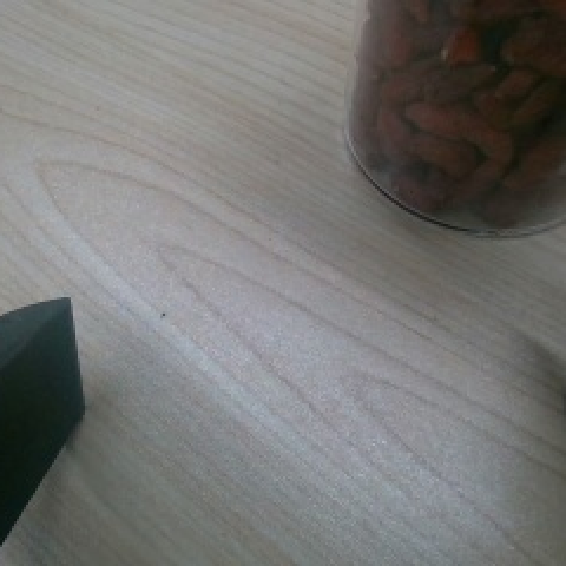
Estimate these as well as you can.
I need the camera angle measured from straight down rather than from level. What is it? 27°
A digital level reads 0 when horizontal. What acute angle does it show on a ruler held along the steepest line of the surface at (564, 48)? 87°
